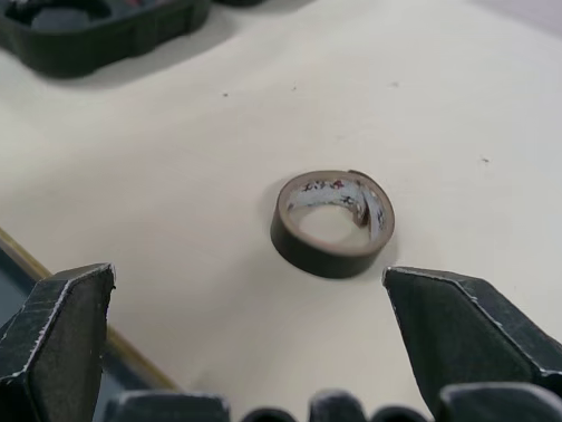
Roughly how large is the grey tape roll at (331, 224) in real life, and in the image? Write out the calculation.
Physical size ≈ 5.2 cm
Opposite edges: (272, 224), (394, 224)
Apparent size = 394 − 272 = 122 px
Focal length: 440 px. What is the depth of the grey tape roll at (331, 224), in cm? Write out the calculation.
Depth = focal length × physical size ÷ apparent size = 440 × 5.2 ÷ 122 = 18.8 cm
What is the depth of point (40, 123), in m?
0.227
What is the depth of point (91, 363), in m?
0.083
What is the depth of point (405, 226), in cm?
20.3
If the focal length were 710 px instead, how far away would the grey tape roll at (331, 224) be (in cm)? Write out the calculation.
Depth = focal length × physical size ÷ apparent size = 710 × 5.2 ÷ 122 = 30.3 cm
